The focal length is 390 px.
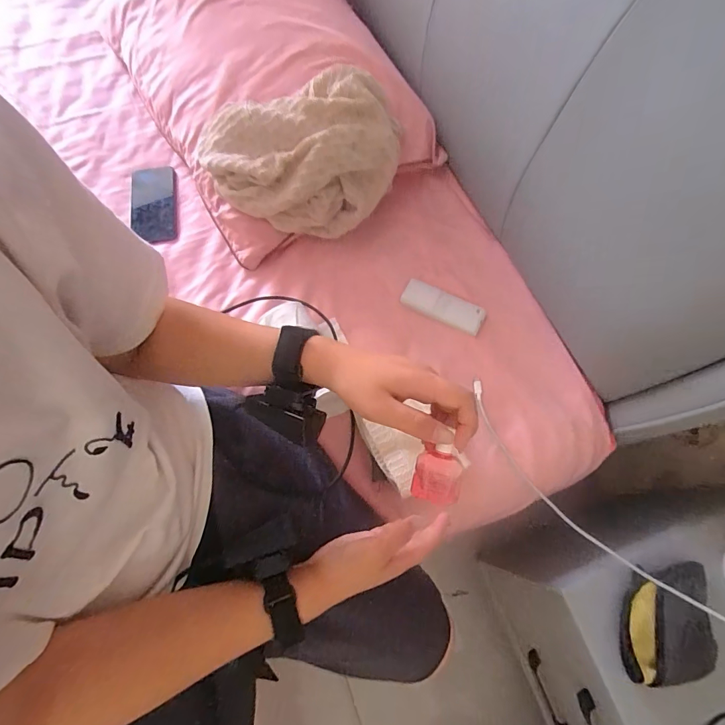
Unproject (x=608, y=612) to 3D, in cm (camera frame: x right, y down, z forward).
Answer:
(30.6, 31.1, 48.9)

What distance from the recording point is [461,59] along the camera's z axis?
94.0 centimetres

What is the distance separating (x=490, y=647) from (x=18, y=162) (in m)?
1.01

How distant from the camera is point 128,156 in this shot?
2.331 feet

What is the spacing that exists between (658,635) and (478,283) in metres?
0.50

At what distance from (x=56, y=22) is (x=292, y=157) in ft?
2.54

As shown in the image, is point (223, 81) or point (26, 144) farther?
point (223, 81)

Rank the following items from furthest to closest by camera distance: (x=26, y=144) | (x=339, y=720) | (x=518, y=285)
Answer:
(x=339, y=720) → (x=518, y=285) → (x=26, y=144)

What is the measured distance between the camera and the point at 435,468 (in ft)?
1.02

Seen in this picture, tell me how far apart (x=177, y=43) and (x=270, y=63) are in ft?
0.64

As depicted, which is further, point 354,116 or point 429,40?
point 429,40

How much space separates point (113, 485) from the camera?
0.31m

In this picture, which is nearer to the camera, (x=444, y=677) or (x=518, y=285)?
(x=518, y=285)

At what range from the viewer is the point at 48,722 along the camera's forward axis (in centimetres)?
24.5

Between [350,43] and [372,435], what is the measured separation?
61.1 cm

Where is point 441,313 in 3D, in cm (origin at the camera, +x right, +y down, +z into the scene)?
(12.2, -7.7, 61.3)

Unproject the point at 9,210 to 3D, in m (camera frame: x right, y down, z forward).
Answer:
(-0.175, -0.075, 0.195)

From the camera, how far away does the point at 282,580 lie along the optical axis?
1.183 ft

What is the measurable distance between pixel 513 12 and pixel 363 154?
553 millimetres

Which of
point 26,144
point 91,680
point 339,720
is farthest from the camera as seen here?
point 339,720

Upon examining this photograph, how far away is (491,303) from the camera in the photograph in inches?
23.93

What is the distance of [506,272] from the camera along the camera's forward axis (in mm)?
611

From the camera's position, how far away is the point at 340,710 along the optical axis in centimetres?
80.7
